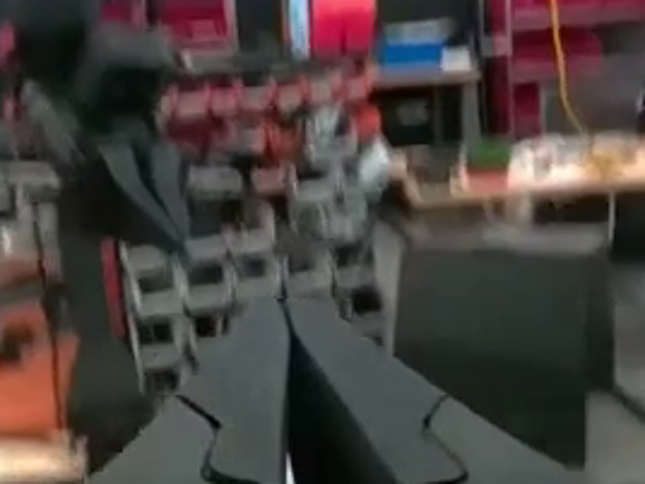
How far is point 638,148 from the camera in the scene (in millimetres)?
2958

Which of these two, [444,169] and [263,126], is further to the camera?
[444,169]

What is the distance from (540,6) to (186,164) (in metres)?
4.866

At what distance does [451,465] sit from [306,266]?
2522mm

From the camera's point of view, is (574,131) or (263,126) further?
(574,131)

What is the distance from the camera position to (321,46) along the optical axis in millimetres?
2450

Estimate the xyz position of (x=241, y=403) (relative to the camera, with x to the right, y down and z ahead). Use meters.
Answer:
(-0.008, 0.015, 0.074)

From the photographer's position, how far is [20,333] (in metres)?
2.281

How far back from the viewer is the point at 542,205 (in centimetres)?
270.3

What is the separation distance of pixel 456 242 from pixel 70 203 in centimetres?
195.3

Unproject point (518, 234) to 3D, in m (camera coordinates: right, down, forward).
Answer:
(0.557, -0.025, 2.382)

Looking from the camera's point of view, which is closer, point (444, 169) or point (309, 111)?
point (309, 111)

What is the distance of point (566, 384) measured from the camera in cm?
223.8

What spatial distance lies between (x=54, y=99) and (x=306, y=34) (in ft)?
6.793

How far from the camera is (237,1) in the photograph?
4.826 m

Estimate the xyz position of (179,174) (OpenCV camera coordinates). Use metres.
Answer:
(-0.083, -0.039, 0.444)

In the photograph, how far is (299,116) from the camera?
2469 mm

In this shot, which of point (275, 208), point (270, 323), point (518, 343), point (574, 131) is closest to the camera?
point (270, 323)

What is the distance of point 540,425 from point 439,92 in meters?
3.026

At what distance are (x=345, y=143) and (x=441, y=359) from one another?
720 mm

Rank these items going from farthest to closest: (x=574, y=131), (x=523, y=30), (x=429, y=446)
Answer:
(x=523, y=30) → (x=574, y=131) → (x=429, y=446)

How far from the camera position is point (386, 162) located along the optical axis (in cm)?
254.9

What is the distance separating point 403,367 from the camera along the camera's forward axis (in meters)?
0.085
